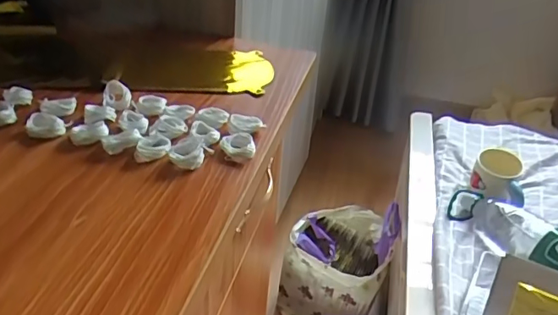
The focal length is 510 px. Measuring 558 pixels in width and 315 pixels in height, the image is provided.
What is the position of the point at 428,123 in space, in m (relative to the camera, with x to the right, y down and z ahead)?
(0.382, -0.088, 1.305)

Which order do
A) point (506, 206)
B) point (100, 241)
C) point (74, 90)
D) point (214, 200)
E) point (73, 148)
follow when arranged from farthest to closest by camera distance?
point (506, 206) → point (74, 90) → point (73, 148) → point (214, 200) → point (100, 241)

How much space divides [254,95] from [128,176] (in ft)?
0.62

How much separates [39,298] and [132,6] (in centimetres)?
48.1

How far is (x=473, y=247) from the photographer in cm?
86.6

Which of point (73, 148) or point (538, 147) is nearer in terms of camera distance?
point (73, 148)

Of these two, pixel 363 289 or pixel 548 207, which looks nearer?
pixel 548 207

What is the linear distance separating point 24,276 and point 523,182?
3.107ft

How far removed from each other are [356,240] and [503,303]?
1.873 feet

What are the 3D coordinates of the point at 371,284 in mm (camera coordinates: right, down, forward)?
(196, 268, 1080)

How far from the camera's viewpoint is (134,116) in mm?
456

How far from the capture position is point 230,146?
0.43 meters

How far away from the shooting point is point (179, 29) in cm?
70.3

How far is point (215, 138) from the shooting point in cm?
44.6

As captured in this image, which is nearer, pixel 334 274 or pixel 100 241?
pixel 100 241

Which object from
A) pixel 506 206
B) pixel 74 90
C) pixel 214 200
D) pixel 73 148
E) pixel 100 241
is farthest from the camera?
pixel 506 206

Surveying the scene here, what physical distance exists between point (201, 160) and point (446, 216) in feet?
2.06

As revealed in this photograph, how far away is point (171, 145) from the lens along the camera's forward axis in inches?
17.21

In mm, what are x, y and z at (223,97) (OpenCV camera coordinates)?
(-58, -62, 534)

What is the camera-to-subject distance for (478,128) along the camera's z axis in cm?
119.0

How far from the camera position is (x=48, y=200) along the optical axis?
0.37 metres

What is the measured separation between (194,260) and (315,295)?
0.88 m

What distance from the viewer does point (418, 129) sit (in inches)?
52.18
